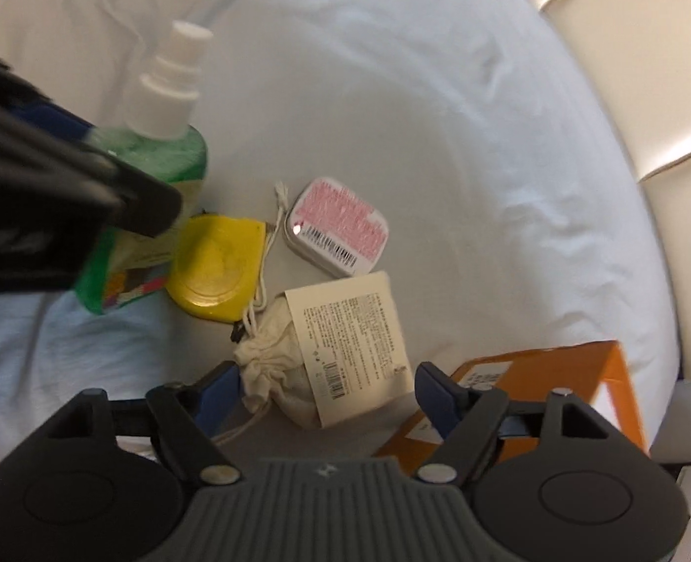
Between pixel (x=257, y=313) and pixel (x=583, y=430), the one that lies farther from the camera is pixel (x=257, y=313).
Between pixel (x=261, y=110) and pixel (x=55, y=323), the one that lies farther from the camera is pixel (x=261, y=110).
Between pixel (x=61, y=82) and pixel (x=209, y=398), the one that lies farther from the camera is pixel (x=61, y=82).
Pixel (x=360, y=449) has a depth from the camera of 200mm.
